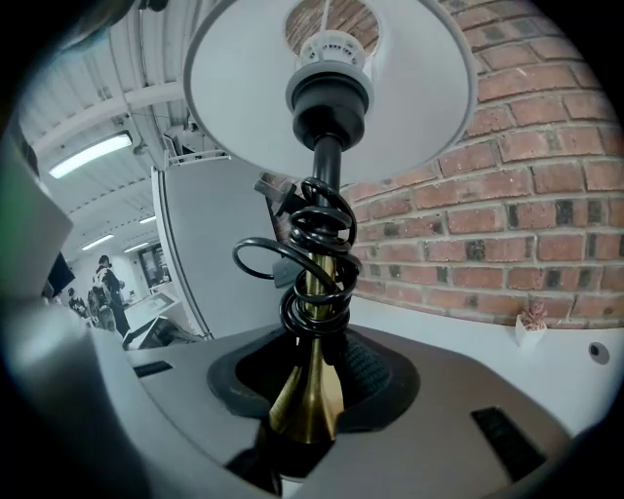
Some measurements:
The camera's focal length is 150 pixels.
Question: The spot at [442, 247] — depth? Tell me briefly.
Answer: Looks like 256 mm.

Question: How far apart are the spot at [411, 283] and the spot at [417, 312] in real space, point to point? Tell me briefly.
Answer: 85 mm

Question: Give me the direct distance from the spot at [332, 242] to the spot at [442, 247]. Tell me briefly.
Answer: Best guess: 311 mm.

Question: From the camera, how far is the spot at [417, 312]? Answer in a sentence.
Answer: The camera is 331 mm from the spot at [417, 312].

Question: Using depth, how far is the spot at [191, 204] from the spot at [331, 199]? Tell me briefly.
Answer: Looks like 770 mm.

